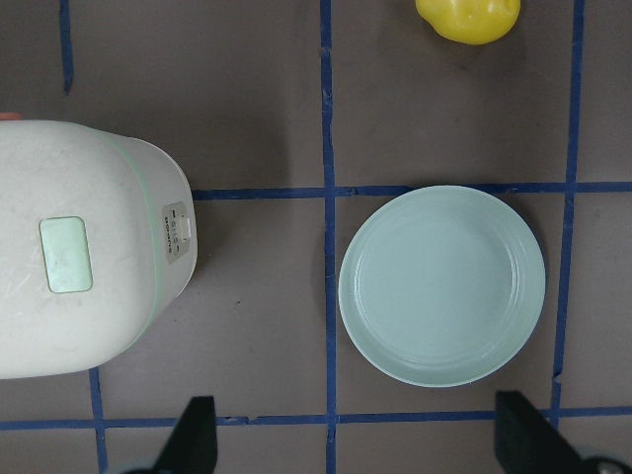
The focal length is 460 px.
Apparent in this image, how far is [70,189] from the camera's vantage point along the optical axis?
266mm

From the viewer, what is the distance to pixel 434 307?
461 mm

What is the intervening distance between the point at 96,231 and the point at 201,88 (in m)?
0.213

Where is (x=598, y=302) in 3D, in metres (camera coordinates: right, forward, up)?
(0.286, 0.470, -0.071)

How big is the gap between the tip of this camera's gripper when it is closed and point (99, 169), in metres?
0.206

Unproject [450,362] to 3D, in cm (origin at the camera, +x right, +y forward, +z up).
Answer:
(13.2, 46.9, -13.2)

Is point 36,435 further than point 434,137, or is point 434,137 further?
point 36,435

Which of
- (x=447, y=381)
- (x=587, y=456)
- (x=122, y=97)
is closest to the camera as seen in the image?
(x=122, y=97)

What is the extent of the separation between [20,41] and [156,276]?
29.7 centimetres

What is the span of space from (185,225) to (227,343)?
15.5cm

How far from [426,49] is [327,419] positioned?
38.6 cm

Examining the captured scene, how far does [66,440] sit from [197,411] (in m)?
0.456

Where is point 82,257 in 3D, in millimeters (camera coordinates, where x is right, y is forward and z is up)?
(-142, 271, -14)

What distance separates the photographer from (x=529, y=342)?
0.476 m

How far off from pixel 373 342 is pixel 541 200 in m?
0.219

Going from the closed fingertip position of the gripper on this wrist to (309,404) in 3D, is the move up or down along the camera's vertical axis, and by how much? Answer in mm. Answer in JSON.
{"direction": "down", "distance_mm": 120}

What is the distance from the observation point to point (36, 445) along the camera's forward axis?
486 millimetres

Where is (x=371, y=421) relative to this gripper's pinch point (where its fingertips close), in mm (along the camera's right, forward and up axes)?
(42, 327, -140)

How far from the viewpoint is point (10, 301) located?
0.272 m

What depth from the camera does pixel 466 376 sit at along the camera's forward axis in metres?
0.464

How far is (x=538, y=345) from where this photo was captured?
1.563 feet

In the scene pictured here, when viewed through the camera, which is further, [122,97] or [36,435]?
[36,435]

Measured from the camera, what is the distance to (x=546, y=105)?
1.441 feet

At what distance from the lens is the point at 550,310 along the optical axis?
0.471 meters

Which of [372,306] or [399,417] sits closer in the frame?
[372,306]

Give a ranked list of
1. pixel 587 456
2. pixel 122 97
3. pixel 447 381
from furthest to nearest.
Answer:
pixel 587 456 → pixel 447 381 → pixel 122 97

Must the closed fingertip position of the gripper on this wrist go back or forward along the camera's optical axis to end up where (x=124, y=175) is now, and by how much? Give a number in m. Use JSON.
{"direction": "forward", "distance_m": 0.122}
